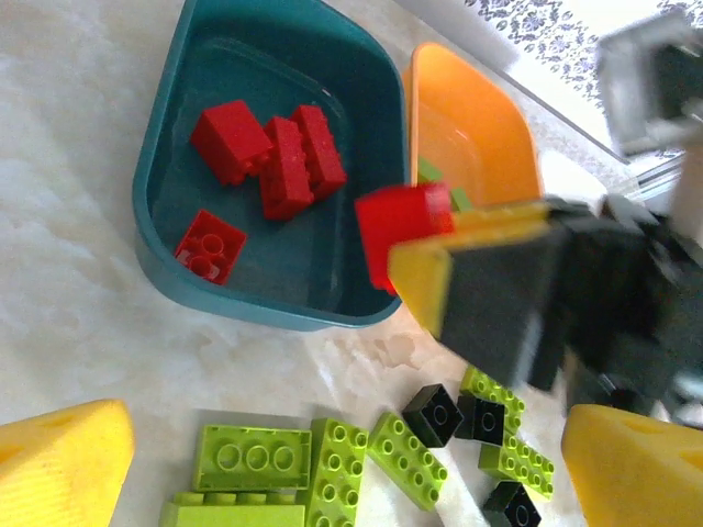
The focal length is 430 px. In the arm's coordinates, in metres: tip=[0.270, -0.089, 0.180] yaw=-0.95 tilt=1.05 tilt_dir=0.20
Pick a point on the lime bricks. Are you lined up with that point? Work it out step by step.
Lime bricks: at (253, 456)
Spot straight below the gripper: (155, 453)
Error right in the image ≈ 0.048 m
Error up in the image ≈ 0.000 m
Image right, in the arm's axes = (cos(yaw), sin(yaw)) = (cos(-0.95), sin(-0.95)) = (0.582, -0.813)
Image up, in the arm's axes = (-sin(yaw), cos(yaw)) = (0.813, 0.582)
Move = error right · image right + error up · image up = 0.048 · (0.582, -0.813) + 0.000 · (0.813, 0.582) = (0.028, -0.039) m
New position = tip + move = (0.270, -0.089) + (0.028, -0.039) = (0.298, -0.128) m
Distance to move = √(0.028² + (-0.039)²) = 0.048 m
Lined up (within 0.02 m)? 0.048 ≥ 0.02, so no
